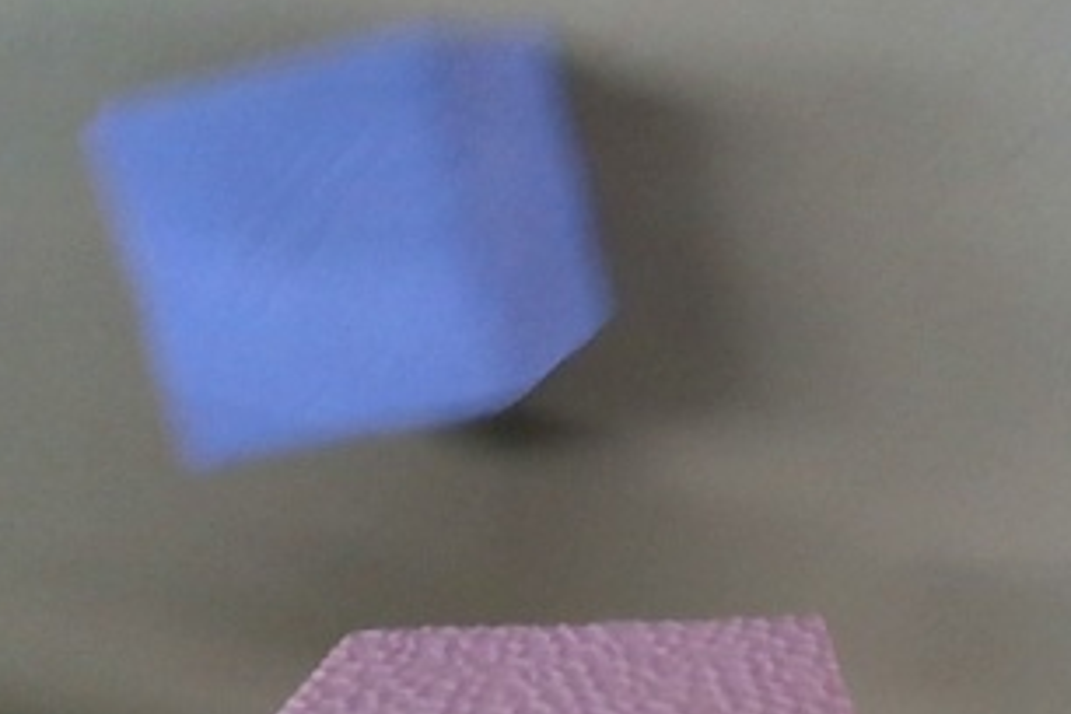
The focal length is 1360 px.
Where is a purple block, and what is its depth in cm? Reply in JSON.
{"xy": [351, 222], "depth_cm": 18.2}
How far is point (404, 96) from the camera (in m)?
0.179
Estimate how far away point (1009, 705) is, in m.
0.266
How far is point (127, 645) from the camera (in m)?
0.302
